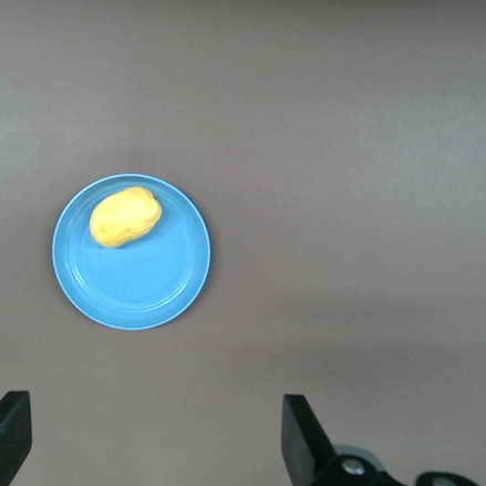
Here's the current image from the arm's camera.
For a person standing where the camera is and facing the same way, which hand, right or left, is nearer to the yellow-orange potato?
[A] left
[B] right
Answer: [A]
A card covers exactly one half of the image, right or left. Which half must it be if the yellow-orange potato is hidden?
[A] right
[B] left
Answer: [B]
